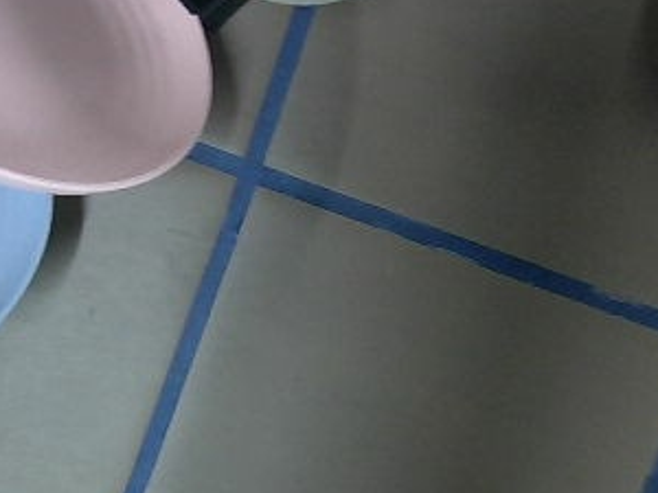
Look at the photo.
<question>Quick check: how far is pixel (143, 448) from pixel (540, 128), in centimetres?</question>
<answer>Approximately 25 cm</answer>
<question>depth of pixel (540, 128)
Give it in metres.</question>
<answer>Approximately 0.51 m</answer>
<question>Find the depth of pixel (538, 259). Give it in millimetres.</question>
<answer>Approximately 512 mm</answer>
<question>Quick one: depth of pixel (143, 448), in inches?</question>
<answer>Approximately 20 in</answer>
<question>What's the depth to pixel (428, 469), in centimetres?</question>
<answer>Approximately 52 cm</answer>
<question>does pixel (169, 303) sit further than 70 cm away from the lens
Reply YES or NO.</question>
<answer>NO</answer>
